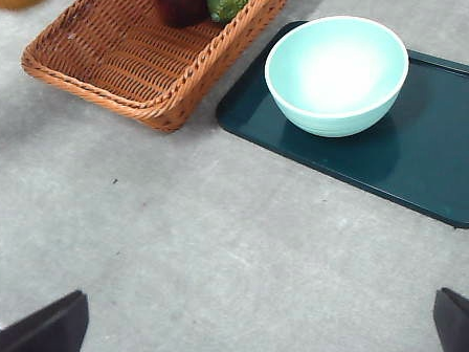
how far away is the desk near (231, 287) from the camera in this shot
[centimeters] roughly 36.6 centimeters
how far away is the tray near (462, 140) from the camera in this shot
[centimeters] roughly 40.3 centimeters
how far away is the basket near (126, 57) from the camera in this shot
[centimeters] roughly 52.0 centimeters
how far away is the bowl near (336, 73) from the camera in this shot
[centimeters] roughly 45.0 centimeters
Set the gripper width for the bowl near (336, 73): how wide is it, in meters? roughly 0.121 meters
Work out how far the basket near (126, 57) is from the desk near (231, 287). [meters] roughly 0.298 meters
